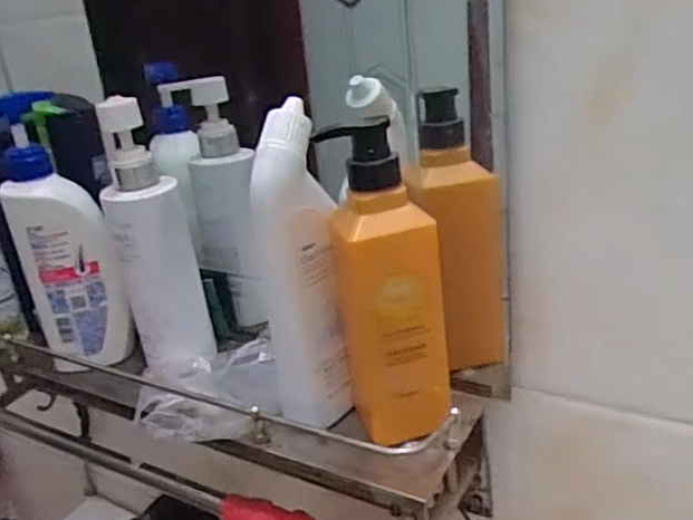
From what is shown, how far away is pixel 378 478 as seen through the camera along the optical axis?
491 millimetres

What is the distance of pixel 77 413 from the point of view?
890 millimetres

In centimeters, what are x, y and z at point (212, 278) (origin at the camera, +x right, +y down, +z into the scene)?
(-12.5, 1.7, 62.7)

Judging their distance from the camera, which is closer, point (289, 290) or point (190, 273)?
point (289, 290)

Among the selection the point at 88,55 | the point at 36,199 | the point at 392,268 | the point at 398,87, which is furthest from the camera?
the point at 398,87

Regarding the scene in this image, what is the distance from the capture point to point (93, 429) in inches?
35.93

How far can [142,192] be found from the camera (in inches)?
21.43

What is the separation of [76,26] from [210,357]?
799 millimetres

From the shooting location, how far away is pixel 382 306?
0.44 meters

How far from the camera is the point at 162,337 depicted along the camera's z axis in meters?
0.59

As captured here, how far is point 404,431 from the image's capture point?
471mm

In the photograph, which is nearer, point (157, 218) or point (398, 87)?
point (157, 218)

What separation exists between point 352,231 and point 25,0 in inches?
34.27

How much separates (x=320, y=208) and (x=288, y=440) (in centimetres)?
17.5

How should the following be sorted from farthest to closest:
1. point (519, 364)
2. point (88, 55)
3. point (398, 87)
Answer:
point (398, 87) > point (88, 55) > point (519, 364)

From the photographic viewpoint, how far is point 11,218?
571mm

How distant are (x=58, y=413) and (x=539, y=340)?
2.070 ft

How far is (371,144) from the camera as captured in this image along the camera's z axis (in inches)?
16.61

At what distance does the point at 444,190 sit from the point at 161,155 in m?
0.31

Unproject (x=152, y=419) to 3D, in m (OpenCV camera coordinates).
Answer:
(-0.152, 0.124, 0.524)

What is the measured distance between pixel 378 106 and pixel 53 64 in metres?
0.79

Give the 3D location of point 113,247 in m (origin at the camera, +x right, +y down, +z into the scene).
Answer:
(-0.200, -0.011, 0.574)

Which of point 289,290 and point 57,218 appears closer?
point 289,290
